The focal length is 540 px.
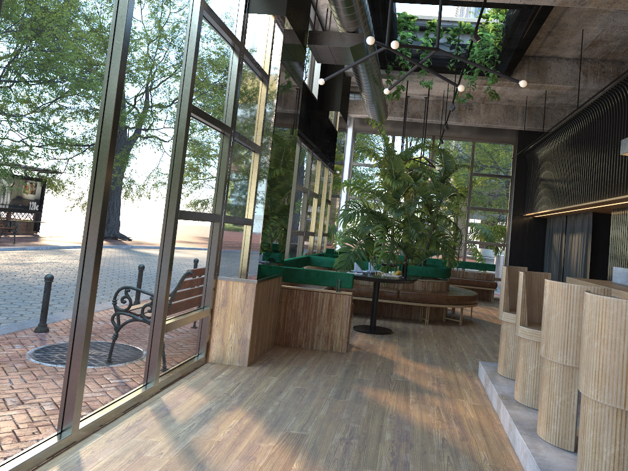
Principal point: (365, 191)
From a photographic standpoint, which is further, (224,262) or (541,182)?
(541,182)

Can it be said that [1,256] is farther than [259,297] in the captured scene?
No

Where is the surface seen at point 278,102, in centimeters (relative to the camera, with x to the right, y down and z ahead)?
(-84, -85, 517)

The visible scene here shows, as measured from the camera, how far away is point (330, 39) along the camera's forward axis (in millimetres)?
6090

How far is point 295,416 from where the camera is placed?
376cm

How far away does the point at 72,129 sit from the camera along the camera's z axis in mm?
2833

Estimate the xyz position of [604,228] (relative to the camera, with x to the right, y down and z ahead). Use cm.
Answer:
(417, 64, 953)

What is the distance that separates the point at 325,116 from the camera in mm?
9145

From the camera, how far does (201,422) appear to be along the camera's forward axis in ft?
11.4

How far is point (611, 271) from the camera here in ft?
27.5

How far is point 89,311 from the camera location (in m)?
3.04

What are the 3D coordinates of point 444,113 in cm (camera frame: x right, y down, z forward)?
(178, -178, 1238)

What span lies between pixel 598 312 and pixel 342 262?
20.7 ft

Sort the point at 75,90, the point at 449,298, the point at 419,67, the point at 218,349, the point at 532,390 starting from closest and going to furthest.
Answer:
the point at 75,90 → the point at 532,390 → the point at 218,349 → the point at 449,298 → the point at 419,67

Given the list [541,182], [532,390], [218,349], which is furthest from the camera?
[541,182]

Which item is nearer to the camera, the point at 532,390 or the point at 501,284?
the point at 532,390

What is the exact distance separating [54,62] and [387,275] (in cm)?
521

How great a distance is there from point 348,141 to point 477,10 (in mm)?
4952

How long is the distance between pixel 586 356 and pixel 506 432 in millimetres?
1508

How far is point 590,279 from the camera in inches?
210

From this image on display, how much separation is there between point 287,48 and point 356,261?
431 cm

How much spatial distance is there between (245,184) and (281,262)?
3.96 feet

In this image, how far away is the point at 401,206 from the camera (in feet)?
29.5
